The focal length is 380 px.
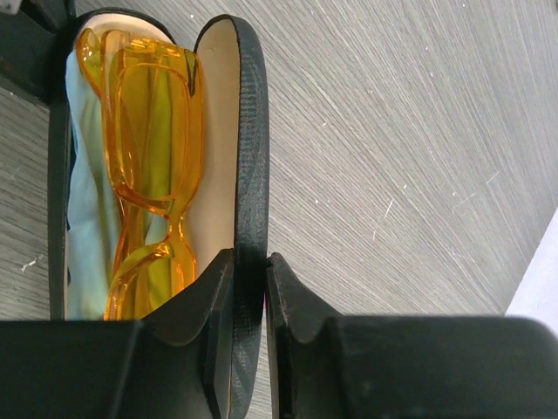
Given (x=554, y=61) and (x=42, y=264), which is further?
(x=554, y=61)

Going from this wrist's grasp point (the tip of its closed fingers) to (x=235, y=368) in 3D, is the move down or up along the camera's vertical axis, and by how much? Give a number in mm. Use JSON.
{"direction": "down", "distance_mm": 32}

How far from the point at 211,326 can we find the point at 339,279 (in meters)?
0.230

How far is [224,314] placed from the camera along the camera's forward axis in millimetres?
96

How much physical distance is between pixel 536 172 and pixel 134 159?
53.8 centimetres

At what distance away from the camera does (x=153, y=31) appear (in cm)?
14.5

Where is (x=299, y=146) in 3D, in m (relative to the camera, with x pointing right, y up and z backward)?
(0.012, 0.040, -0.239)

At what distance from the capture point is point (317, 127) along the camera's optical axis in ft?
0.804

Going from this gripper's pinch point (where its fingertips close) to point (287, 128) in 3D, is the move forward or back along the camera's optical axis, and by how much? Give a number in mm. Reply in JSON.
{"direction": "forward", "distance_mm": 81}

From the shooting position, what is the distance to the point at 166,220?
5.71 inches

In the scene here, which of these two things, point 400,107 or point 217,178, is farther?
point 400,107

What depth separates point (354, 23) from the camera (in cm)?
24.4

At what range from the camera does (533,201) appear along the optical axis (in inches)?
20.75

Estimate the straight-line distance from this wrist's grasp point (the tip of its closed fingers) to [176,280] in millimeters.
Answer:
30

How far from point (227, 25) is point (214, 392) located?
11.0 centimetres

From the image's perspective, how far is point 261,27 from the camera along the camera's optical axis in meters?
0.203

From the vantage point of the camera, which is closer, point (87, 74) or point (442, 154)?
point (87, 74)

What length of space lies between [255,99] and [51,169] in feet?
0.259

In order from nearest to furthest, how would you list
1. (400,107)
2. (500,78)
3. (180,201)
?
1. (180,201)
2. (400,107)
3. (500,78)

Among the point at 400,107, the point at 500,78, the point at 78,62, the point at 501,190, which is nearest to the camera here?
the point at 78,62

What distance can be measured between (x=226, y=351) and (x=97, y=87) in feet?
0.322

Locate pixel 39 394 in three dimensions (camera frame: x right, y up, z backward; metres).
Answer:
(-0.019, -0.015, -0.029)

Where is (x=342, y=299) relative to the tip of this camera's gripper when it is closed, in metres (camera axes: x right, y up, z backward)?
(0.063, -0.053, -0.157)

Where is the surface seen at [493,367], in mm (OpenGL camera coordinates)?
(18, -13, -32)

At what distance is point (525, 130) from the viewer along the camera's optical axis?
453 millimetres

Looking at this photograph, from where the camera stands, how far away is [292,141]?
234 mm

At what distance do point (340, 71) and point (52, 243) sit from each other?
195mm
